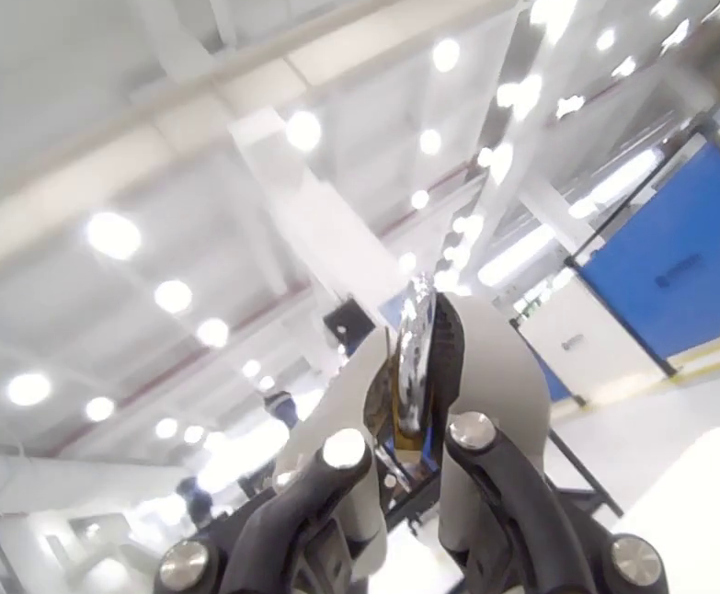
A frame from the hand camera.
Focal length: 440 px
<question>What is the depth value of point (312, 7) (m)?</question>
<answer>Approximately 2.87 metres</answer>
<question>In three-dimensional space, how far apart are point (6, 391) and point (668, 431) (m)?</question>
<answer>Approximately 4.76 metres</answer>
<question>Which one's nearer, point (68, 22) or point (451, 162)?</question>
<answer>Point (68, 22)</answer>
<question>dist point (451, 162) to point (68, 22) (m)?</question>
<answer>Approximately 3.14 metres</answer>
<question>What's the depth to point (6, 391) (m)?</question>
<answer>Approximately 3.71 metres</answer>
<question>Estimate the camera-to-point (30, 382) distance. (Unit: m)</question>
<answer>Approximately 3.81 metres</answer>
